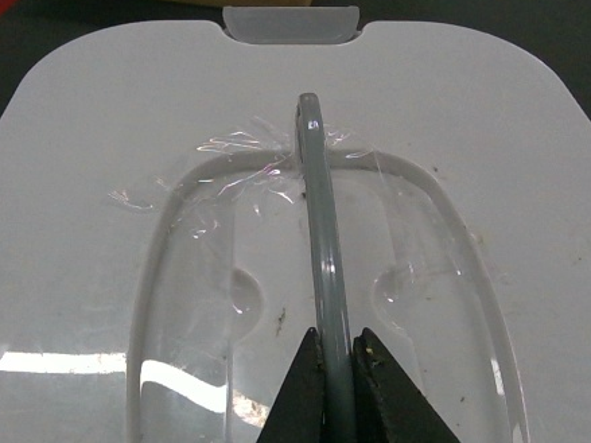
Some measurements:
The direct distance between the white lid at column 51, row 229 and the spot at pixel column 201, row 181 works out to 0.047 meters.
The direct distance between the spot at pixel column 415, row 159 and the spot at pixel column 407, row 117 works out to 0.022 meters.
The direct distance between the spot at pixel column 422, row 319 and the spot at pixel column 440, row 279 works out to 0.015 meters.
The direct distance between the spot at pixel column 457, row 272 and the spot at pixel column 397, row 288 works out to 0.019 meters.
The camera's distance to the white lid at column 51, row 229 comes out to 0.161 meters.
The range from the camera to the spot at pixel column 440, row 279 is 0.152 meters.
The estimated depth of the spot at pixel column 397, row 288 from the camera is 0.150 meters.
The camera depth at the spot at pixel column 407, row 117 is 0.201 meters.
